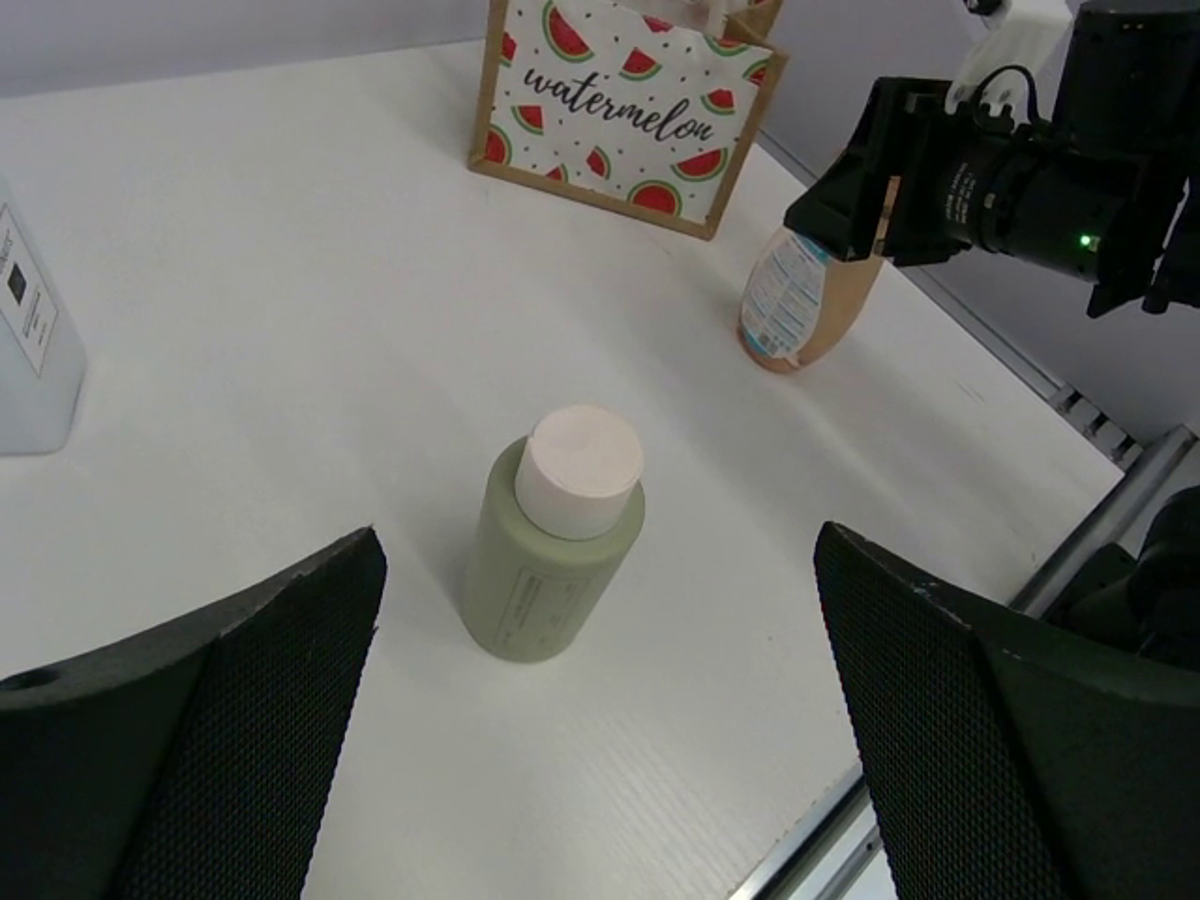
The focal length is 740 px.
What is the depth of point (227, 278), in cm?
45.9
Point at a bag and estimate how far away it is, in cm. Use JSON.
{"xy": [614, 107], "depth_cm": 53.2}
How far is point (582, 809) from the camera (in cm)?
34.1
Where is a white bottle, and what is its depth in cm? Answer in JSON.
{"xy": [44, 360], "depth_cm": 35.3}
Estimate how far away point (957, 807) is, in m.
0.089
